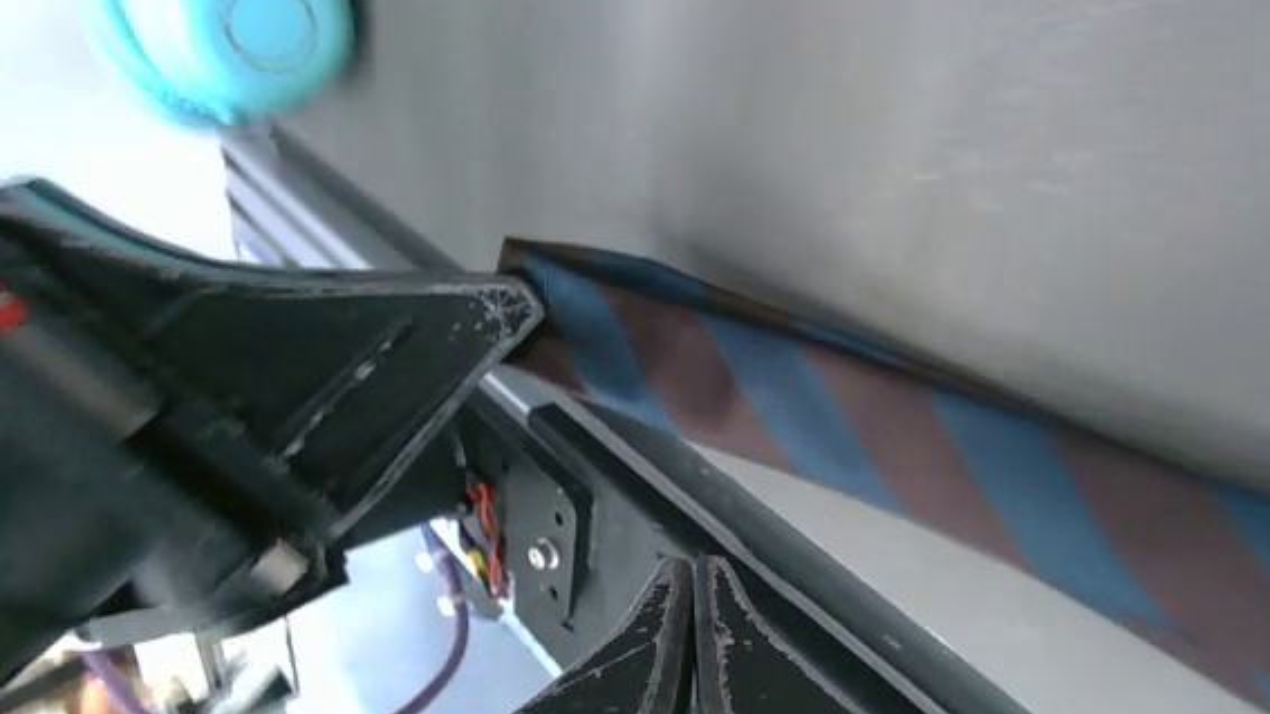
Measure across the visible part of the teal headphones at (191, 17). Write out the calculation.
True span ≈ 10.6 cm
Edges: (95, 17), (350, 17)
Apparent span = 350 - 95 = 255 px
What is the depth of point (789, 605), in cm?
27.9
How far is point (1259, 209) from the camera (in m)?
0.145
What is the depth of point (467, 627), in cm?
44.6
